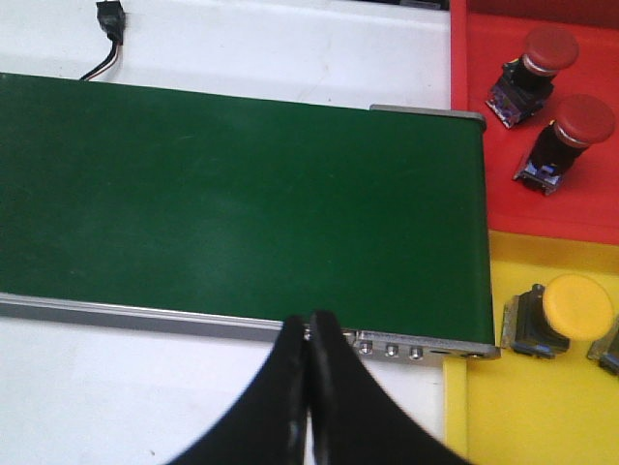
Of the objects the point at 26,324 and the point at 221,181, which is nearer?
the point at 221,181

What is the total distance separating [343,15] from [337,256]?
0.272 metres

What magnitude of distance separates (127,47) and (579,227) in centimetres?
39.4

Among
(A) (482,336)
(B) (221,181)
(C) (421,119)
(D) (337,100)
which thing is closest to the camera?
(A) (482,336)

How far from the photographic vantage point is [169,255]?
27.9 cm

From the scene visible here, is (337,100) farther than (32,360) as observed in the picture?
Yes

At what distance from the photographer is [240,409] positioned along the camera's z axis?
0.075 meters

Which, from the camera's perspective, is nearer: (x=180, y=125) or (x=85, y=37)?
(x=180, y=125)

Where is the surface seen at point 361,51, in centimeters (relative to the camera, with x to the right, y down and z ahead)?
(5.0, -15.3, 43.3)

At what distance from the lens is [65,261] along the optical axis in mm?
276

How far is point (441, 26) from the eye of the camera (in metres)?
0.448

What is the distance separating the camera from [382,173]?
304 millimetres

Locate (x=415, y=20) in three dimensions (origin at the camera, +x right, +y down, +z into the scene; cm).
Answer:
(10.2, -18.8, 45.0)

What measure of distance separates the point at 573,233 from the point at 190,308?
0.852 feet

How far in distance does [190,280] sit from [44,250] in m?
0.086

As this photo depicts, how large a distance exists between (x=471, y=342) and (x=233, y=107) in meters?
0.208

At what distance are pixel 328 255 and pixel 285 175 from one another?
0.059m

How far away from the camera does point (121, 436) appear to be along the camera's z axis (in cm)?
30.2

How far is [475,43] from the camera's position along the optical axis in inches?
17.23

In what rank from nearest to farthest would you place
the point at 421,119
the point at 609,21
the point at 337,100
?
1. the point at 421,119
2. the point at 337,100
3. the point at 609,21

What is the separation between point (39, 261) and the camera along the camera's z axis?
275mm

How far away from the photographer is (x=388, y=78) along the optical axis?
422 millimetres

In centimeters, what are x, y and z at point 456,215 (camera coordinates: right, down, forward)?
(9.3, -0.4, 29.4)
